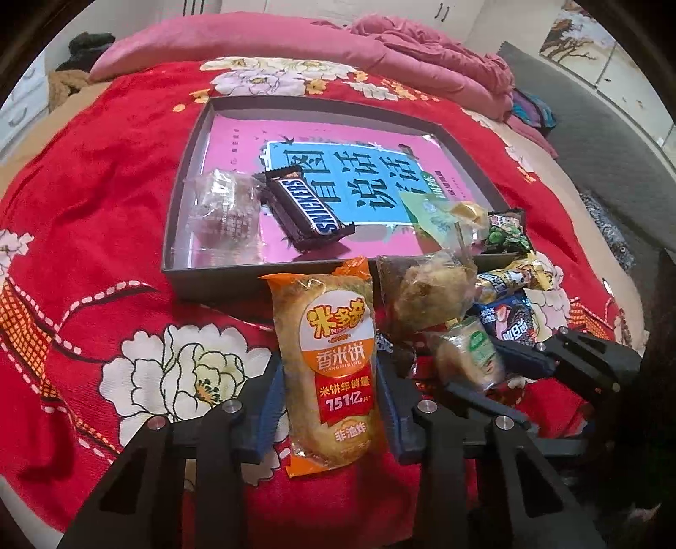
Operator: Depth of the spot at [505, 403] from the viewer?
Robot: ~14.5 cm
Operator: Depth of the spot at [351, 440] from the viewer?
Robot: ~9.9 cm
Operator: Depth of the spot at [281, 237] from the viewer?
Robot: ~16.3 cm
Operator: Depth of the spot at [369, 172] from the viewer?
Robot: ~22.7 cm
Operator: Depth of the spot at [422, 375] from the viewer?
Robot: ~14.5 cm
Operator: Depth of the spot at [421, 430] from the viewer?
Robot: ~6.9 cm
